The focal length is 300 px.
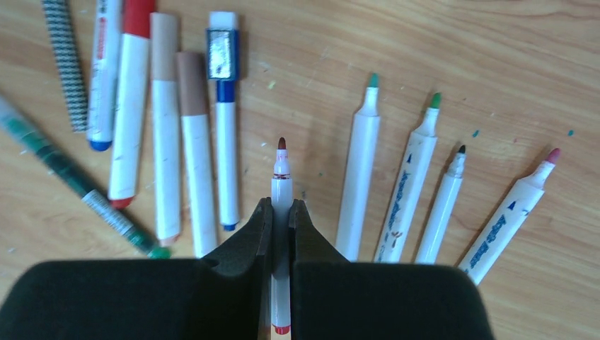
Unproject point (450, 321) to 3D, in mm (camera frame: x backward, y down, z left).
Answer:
(-30, 15, -15)

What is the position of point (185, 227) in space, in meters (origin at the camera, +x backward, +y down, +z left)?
(-0.180, 0.035, 0.066)

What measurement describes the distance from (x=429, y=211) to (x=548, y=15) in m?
0.107

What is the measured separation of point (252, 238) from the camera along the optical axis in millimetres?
95

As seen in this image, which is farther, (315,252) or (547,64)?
(547,64)

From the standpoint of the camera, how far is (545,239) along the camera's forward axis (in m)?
0.167

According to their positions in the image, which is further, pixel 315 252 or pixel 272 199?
pixel 272 199

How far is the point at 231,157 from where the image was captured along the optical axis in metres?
0.161

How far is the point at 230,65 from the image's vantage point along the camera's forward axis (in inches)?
5.62

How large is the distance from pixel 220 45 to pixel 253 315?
0.118 meters

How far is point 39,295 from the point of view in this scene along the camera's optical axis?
0.103 ft

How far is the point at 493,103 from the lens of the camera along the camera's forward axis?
149 millimetres

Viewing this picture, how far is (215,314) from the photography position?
0.048 m

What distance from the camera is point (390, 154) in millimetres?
160

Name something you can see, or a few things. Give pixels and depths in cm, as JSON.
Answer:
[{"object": "uncapped white pen", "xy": [281, 173], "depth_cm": 12.7}, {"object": "dark green pen", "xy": [78, 188], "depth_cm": 16.9}]

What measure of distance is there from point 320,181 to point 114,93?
0.116 m

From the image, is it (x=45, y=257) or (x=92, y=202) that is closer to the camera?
(x=92, y=202)

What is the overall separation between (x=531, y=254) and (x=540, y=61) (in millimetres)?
105
